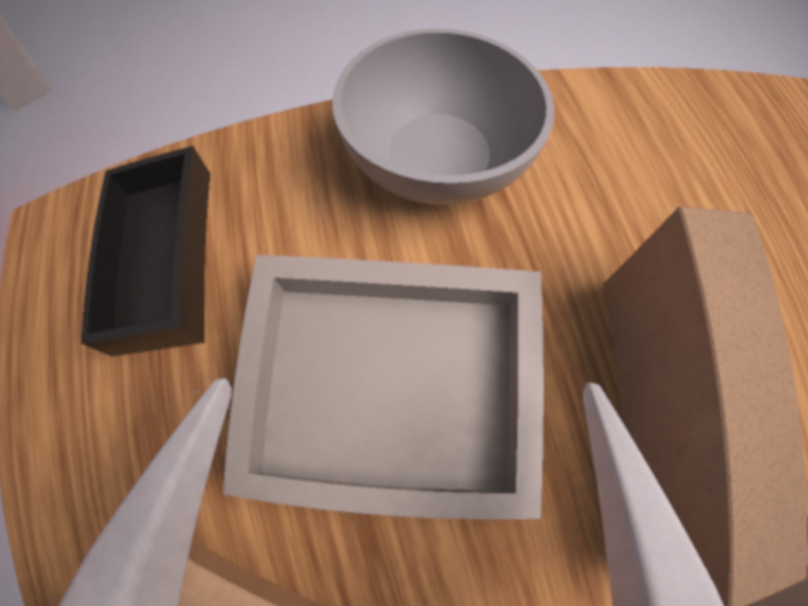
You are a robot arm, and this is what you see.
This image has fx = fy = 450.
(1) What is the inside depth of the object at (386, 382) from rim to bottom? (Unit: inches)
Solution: 0.6 inches.
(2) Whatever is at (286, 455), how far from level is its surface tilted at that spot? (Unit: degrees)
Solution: 0°.
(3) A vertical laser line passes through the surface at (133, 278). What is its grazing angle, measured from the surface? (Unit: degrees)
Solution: 90°.
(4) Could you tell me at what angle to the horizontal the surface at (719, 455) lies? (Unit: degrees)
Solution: 88°.
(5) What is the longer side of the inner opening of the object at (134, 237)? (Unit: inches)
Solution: 3.1 inches.
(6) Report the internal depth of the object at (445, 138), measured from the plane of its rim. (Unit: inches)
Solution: 1.5 inches.
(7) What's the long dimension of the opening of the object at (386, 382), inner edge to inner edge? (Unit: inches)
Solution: 3.4 inches.
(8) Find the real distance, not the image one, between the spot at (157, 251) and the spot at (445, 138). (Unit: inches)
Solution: 5.7 inches.
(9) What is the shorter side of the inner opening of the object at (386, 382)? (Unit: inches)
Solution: 2.7 inches.
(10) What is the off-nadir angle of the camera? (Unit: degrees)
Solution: 19°.
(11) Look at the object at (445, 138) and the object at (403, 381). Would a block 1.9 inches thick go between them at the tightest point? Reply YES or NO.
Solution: NO.
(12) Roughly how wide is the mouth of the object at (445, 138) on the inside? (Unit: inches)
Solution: 3.2 inches.
